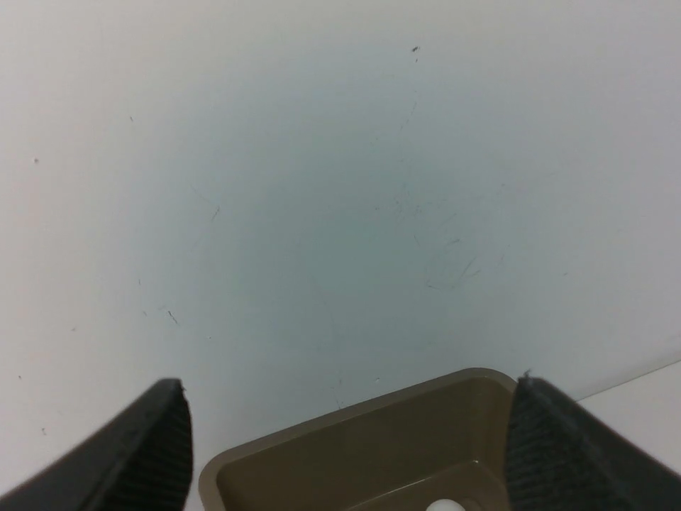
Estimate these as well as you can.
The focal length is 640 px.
**How far does the camera sit from point (573, 107) (m)? Reply in plain English.**
0.56 metres, roughly.

**How far does the camera sit from point (479, 24) (m)? Reply in plain English.**
Close to 0.48 metres.

**How far off is point (149, 222) from whoever took this picture (m)? Reply in plain English.**
It's roughly 0.43 metres from the lens.

**Distance of point (186, 167) from the lens (m)? Reply in plain English.**
Estimated at 0.43 metres.

**how far away is point (257, 367) from the camera in this shot
[m] Reply in plain English.**
Looks like 0.52 metres.

**For point (427, 204) and point (273, 62), how much farther from the camera is the first (m)? Reply in plain English.**
That's about 0.11 metres.

